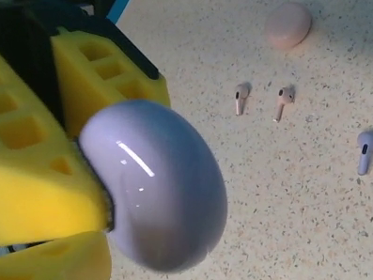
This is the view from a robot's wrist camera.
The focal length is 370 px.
**How long is the purple case at (158, 184) in actual size (centimetres)? Use a full sentence.**
In the real world, the longest dimension of the purple case at (158, 184) is about 4.6 centimeters.

**The purple case at (158, 184) width (centimetres)? Use a full sentence.**
The purple case at (158, 184) is approximately 2.8 centimeters in width.

